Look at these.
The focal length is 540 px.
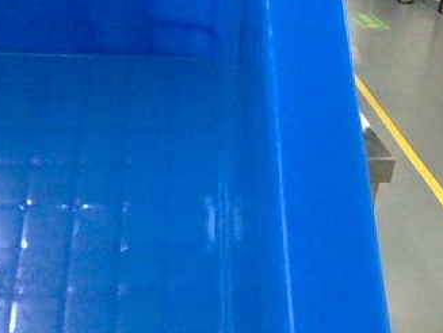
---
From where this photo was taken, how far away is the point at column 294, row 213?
~8.2 cm.
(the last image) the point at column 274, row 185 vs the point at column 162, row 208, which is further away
The point at column 162, row 208.
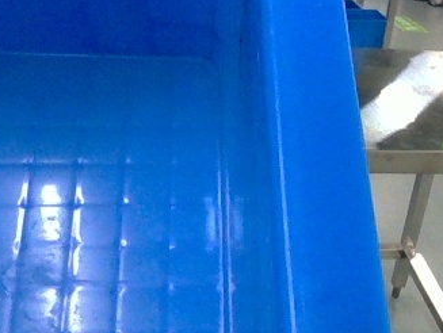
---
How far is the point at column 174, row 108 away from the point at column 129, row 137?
~2.7 cm.
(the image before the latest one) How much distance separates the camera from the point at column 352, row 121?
~9.0 cm.
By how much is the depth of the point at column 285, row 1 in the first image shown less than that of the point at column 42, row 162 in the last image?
17.0 cm.
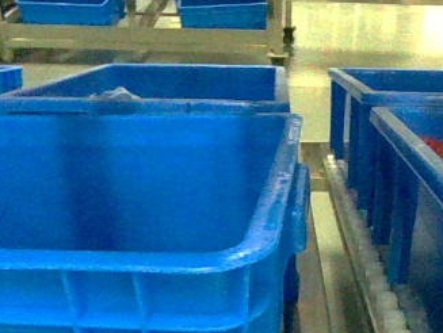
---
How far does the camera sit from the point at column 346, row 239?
~71.4 cm.
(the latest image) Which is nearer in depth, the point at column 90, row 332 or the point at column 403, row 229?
The point at column 90, row 332.
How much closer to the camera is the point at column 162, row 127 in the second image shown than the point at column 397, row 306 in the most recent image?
24.3 cm.
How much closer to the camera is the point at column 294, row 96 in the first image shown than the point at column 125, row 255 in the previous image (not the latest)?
15.1 cm.
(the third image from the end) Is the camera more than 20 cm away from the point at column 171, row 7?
Yes.
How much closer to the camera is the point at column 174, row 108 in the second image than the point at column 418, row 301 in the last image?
21.1 cm.
